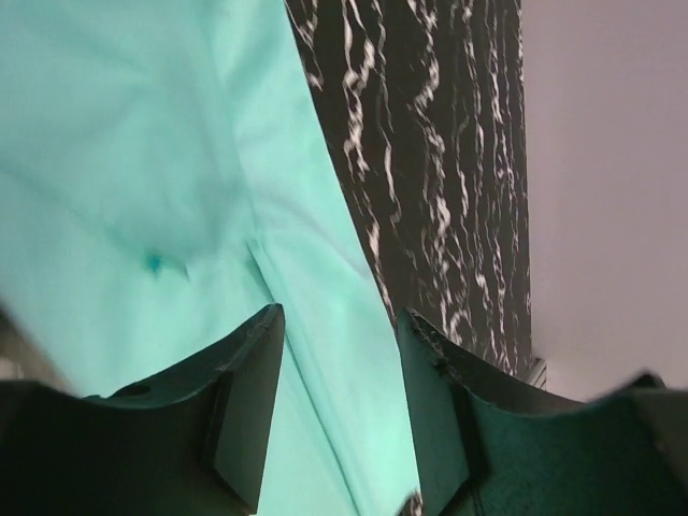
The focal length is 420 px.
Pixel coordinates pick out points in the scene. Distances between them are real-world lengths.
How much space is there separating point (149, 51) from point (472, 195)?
0.399 meters

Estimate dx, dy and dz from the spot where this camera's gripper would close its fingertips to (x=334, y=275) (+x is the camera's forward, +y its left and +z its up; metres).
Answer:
(0.197, 0.007, 0.008)

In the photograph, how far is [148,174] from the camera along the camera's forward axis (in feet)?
0.744

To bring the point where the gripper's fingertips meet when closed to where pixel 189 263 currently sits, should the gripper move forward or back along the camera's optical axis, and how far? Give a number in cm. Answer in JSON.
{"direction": "forward", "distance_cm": 10.3}

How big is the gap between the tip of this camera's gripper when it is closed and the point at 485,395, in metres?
0.081

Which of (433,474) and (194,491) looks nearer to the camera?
(194,491)

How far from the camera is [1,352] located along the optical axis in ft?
0.627

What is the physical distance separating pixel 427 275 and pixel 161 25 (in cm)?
33.6

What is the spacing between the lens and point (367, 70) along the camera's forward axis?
35.3cm

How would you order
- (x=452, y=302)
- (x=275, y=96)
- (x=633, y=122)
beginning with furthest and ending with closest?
(x=633, y=122), (x=452, y=302), (x=275, y=96)

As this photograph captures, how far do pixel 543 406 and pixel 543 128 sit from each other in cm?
69.7

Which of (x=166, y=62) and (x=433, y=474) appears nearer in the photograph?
(x=433, y=474)

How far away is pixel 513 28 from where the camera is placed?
1.825 feet

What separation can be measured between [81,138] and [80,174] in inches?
0.68

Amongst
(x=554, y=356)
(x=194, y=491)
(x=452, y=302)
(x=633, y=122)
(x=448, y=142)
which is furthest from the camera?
(x=554, y=356)

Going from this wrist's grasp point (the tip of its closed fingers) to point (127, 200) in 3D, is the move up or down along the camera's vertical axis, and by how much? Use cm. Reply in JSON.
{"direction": "up", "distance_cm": 5.2}

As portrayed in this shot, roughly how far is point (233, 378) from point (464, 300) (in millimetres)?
484

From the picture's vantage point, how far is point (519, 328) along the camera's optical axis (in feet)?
2.299

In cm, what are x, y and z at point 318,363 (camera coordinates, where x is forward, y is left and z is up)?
(33.5, 2.1, -8.1)

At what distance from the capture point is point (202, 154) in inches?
9.67

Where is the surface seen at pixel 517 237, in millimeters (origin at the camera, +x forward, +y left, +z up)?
(647, -266, 39)

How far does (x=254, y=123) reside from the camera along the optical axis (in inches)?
10.70

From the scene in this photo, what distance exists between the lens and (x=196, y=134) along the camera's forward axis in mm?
240

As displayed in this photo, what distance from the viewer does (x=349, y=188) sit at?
35.3 centimetres

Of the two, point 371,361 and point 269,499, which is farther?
point 371,361

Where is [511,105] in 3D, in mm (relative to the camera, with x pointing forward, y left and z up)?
(577, -229, 216)

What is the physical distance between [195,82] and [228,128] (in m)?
0.032
